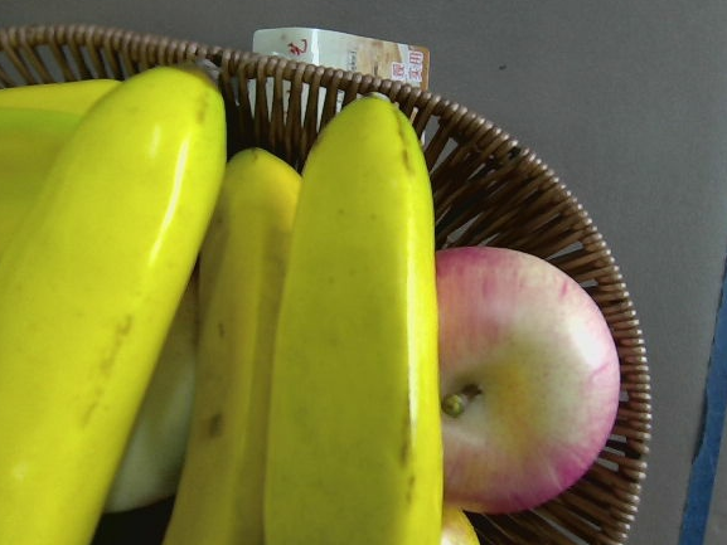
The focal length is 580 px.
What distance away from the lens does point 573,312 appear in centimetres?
15.5

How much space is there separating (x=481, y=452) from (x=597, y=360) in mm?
40

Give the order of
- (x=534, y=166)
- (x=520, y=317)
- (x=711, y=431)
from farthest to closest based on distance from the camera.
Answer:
1. (x=711, y=431)
2. (x=534, y=166)
3. (x=520, y=317)

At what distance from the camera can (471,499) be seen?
162 millimetres

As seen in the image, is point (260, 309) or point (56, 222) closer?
point (56, 222)

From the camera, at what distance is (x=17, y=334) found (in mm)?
126

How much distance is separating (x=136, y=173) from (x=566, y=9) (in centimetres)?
19.2

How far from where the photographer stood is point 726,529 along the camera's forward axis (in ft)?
0.770

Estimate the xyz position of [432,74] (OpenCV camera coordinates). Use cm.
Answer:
(2.9, -8.2, 24.1)

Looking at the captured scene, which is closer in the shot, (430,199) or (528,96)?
(430,199)

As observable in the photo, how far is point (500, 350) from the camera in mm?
154

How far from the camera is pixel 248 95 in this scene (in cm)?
20.6

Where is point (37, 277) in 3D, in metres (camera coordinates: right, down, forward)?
(-0.071, 0.001, 0.129)

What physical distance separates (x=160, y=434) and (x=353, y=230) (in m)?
0.081

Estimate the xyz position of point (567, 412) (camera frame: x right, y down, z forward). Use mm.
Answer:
(54, 37, 152)

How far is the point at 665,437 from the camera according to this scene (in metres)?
0.236

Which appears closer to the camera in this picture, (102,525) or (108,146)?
(108,146)

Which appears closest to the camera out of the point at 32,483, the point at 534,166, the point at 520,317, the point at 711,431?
the point at 32,483

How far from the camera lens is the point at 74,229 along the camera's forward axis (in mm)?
132

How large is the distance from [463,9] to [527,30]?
0.028 meters

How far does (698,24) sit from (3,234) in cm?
27.1

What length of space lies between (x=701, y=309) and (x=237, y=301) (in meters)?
0.189

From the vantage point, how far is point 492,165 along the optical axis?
202mm
